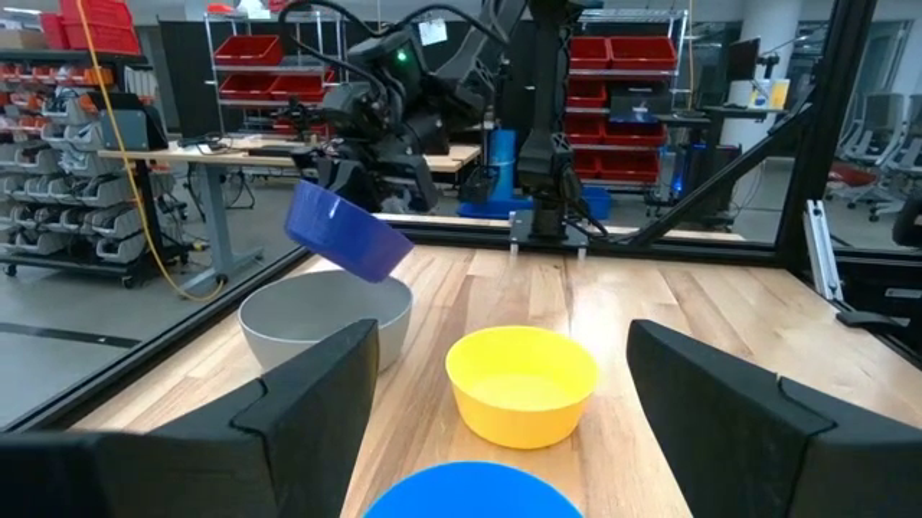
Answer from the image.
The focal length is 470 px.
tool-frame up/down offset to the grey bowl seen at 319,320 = down: 0.168 m
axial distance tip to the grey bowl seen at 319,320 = 0.343 m
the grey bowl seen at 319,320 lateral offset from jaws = left: 0.165 m
